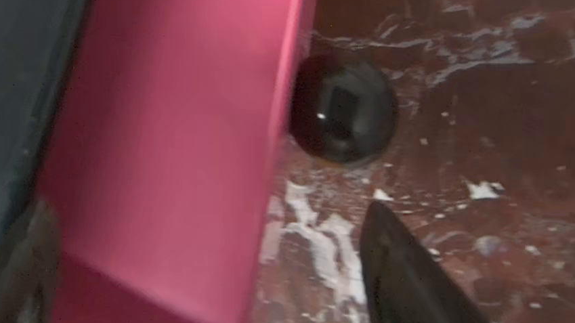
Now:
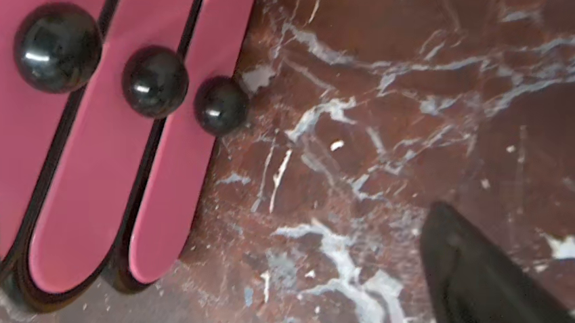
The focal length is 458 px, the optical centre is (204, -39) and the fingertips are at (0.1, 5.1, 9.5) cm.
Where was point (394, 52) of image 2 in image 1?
[354, 29]
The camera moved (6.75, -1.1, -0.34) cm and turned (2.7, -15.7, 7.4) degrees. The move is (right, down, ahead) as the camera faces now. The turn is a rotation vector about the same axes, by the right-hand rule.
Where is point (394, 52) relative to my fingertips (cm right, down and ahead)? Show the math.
Same point in image 1: (354, 29)
Lens distortion: small
Without the rotation = (354, 29) rotated by (-2.7, 15.7, -7.4) degrees = (524, 31)
Disparity in x = 524 - 394 = 130 px
Pixels from centre = 524 - 204 = 320 px
Depth = (focal length × move right - pixels from centre × move ahead) / disparity = (458 × 6.75 - 320 × (-0.34)) / 130 = (3091.5 - (-108.8)) / 130 = 3200.3 / 130 = 24.6 cm
Right of the camera ≈ 10.3 cm
Down from the camera ≈ 4.6 cm
Offset = (right, down, depth) - fingertips = (10.3, 4.6, 24.6) - (0.1, 5.1, 9.5) = (10.2, -0.5, 15.1) cm
Is that point where the fingertips would close? no
